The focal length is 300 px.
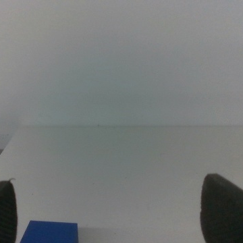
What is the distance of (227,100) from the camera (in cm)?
63.8

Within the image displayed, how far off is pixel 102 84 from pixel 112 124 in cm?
9.2

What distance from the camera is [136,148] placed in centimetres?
57.2

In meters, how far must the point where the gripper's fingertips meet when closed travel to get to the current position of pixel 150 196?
0.335

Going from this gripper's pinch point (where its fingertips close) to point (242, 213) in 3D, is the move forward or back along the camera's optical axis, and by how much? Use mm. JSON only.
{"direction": "back", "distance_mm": 27}

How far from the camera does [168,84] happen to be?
2.043 feet

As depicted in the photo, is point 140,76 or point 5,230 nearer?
point 5,230

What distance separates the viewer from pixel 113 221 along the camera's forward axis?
39.3cm

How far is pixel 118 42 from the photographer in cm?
58.6

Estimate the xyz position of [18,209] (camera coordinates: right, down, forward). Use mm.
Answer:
(-140, 120, 410)

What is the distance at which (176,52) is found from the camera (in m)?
0.596

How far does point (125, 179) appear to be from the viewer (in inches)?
18.91

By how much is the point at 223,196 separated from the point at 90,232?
30.3cm

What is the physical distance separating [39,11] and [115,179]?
1.103 ft

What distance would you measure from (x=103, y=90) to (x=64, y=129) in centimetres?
12.0

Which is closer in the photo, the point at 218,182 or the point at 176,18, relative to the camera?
the point at 218,182

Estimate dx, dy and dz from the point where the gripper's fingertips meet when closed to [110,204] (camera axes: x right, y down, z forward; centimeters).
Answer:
(-1.2, 8.6, 30.5)

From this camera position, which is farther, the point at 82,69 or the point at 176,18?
the point at 82,69

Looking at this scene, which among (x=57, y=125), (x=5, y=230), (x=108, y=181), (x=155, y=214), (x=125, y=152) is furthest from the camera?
(x=57, y=125)

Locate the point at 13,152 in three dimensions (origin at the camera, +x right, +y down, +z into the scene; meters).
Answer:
(-0.201, 0.057, 0.556)

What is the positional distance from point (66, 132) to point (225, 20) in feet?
1.223

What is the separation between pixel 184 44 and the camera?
1.933 ft

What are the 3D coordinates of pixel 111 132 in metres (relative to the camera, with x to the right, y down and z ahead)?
(-0.020, 0.023, 0.633)

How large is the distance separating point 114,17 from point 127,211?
35.0 cm

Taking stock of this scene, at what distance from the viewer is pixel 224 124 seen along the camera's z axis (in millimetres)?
661

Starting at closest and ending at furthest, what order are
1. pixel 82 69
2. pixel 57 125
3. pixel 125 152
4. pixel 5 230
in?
1. pixel 5 230
2. pixel 125 152
3. pixel 82 69
4. pixel 57 125

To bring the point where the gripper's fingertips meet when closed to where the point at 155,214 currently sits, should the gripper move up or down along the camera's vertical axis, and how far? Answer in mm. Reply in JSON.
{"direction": "down", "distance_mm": 94}
